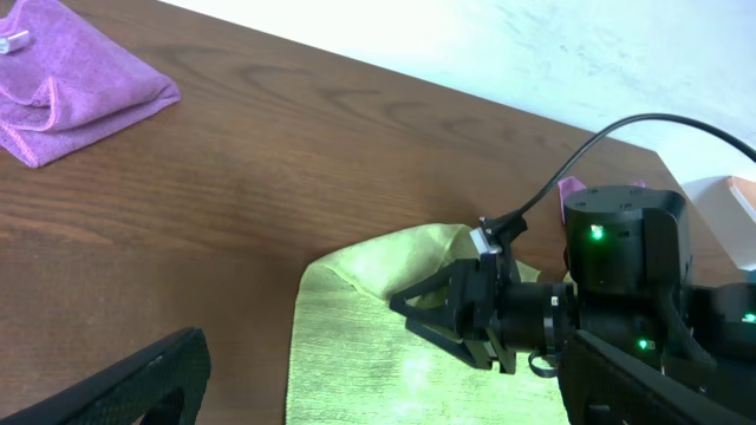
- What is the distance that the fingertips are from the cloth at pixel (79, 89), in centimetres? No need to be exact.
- ~34 cm
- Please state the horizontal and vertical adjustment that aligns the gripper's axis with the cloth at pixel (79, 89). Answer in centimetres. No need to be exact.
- left 24 cm, up 3 cm
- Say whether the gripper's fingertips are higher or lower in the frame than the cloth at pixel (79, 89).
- lower
